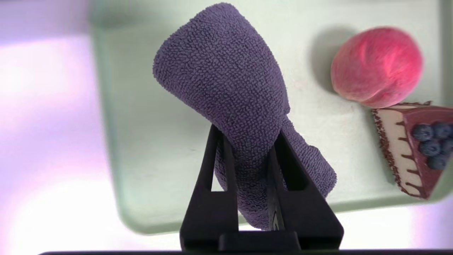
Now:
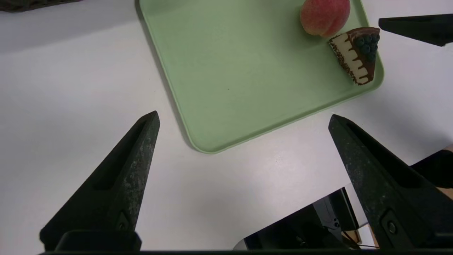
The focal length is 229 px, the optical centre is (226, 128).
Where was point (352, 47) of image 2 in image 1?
[406, 137]
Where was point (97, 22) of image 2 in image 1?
[35, 29]
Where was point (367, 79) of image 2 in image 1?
[418, 193]
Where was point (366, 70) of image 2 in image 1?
[421, 180]
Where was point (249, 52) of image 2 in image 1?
hidden
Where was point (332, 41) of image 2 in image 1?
[378, 113]
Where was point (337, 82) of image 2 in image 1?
[367, 174]
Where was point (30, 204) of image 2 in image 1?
out of view
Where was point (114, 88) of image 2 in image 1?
[40, 121]
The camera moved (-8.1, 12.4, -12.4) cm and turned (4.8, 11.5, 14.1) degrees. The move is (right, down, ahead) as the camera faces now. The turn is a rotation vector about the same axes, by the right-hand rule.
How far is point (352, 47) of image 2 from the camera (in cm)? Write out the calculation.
Match in image 1: (406, 137)
Lens distortion: small
Without the rotation = (406, 137) rotated by (-4.8, -11.5, -14.1) degrees = (341, 120)
Parallax in y = 120 - 47 = 73 px
Pixels from centre = 120 - 128 = -8 px
Depth = (focal length * move down - pixels from centre * move ahead) / parallax = (229 * 12.4 - (-8) * (-12.4)) / 73 = (2839.6 - 99.2) / 73 = 2740.4 / 73 = 37.5 cm
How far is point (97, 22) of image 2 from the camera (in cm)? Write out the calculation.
Match in image 1: (35, 29)
Lens distortion: small
Without the rotation = (35, 29) rotated by (-4.8, -11.5, -14.1) degrees = (-75, 96)
Parallax in x = -75 - 97 = -172 px
Pixels from centre = -75 - 226 = -301 px
Depth = (focal length * move right - pixels from centre * move ahead) / parallax = (229 * (-8.1) - (-301) * (-12.4)) / (-172) = (-1854.9 - 3732.4) / (-172) = -5587.3 / (-172) = 32.5 cm
